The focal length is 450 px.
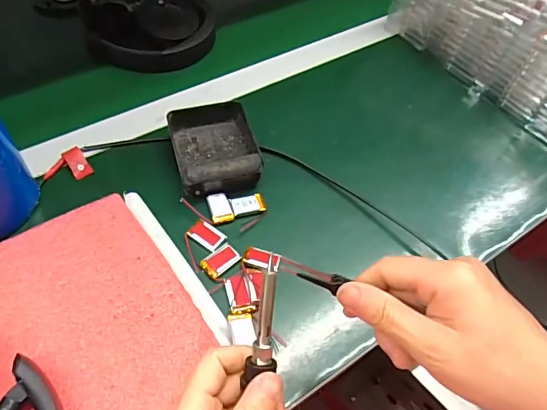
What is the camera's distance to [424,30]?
0.601 m

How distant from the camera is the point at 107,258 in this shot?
14.60 inches

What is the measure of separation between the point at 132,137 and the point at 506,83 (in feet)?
1.441

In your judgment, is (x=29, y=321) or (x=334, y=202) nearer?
(x=29, y=321)

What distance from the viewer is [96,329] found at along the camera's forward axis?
33.7 cm

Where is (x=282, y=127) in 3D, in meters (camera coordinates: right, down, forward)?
(0.010, -0.085, 0.495)

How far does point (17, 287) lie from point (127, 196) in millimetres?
119

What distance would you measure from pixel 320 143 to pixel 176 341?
26.3 cm

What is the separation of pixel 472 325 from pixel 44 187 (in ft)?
1.202

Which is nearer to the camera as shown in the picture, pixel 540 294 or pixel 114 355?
pixel 114 355

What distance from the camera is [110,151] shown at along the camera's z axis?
450 millimetres

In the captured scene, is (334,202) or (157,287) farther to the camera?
(334,202)

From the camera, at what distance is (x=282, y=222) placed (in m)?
0.426

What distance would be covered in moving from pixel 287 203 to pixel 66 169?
21.6 cm

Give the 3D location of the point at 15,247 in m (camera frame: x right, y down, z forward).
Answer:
(-0.216, 0.035, 0.368)

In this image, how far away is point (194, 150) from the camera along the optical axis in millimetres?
456

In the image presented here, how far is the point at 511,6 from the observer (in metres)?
0.535

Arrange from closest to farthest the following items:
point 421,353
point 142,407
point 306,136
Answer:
point 421,353 < point 142,407 < point 306,136

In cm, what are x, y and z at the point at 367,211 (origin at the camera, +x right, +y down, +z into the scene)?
(9.2, 0.6, 45.1)

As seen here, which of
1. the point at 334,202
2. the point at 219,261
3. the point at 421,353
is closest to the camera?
the point at 421,353

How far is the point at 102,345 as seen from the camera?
331mm

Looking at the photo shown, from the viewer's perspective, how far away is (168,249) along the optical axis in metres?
0.389

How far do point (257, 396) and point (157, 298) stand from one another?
0.448 feet
